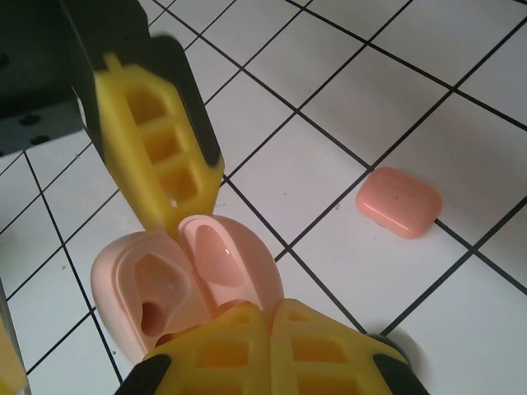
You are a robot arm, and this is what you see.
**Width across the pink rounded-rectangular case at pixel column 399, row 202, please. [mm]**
I'd estimate 59 millimeters.

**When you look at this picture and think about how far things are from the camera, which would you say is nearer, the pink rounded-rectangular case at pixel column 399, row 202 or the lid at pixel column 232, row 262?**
I'd say the lid.

